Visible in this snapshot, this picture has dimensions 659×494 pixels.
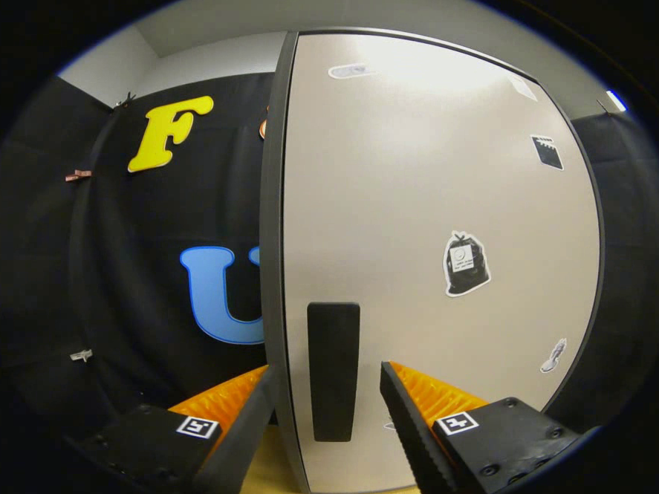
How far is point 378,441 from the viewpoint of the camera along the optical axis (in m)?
0.160

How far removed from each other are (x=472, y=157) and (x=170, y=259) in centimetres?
72.2

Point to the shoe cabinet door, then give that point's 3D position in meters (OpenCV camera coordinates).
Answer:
[441, 209], at (0.083, -0.033, 0.165)

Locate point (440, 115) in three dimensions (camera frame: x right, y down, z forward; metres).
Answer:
(0.096, -0.134, 0.167)

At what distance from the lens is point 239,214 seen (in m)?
0.624

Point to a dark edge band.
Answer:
(272, 232)

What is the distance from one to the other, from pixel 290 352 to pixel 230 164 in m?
0.645

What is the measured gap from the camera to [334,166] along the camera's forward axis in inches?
6.66

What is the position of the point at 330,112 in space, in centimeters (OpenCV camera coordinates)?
(0.1, -12.6, 17.1)

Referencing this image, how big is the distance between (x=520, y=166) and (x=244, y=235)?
0.613 metres

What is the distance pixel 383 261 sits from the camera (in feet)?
0.543

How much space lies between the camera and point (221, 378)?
1.907ft

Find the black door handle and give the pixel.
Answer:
(333,369)

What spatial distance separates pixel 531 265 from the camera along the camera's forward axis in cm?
16.2

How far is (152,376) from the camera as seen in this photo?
1.779 ft

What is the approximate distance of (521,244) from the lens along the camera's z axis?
0.163 metres

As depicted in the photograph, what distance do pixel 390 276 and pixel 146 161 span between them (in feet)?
2.764

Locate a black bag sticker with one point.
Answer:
(466, 264)

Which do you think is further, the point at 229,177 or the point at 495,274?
the point at 229,177

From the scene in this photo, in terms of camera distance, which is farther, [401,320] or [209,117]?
[209,117]
